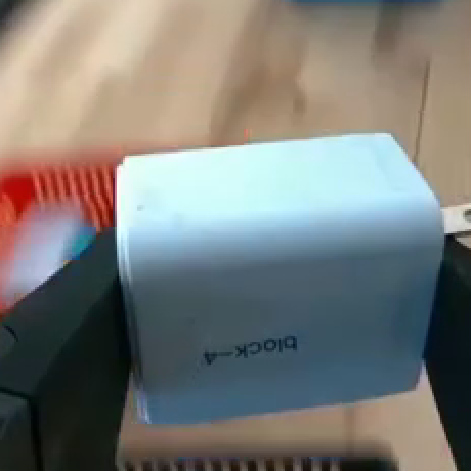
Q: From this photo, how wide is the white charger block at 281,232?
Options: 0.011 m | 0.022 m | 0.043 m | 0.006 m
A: 0.043 m
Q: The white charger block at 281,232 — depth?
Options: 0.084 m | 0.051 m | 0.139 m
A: 0.084 m
